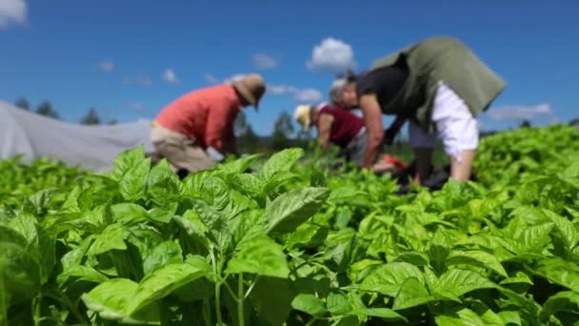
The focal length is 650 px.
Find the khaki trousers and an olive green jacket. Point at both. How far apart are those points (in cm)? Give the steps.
Khaki trousers: at (179, 150), depth ≈ 476.3 cm
Olive green jacket: at (436, 71), depth ≈ 384.9 cm
Gap across the image ≈ 172.7 cm
Depth gap = 476.3 - 384.9 = 91.4 cm
Straight-line distance = sqrt(gap across the image^2 + depth gap^2) = sqrt(172.7^2 + 91.4^2) = 195.4 cm
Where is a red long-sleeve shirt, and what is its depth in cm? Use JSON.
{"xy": [205, 116], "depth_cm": 474.3}
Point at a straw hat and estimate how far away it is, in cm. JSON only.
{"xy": [250, 88], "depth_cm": 478.1}
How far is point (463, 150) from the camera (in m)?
3.792
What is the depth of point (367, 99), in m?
4.036
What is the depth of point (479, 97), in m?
3.752
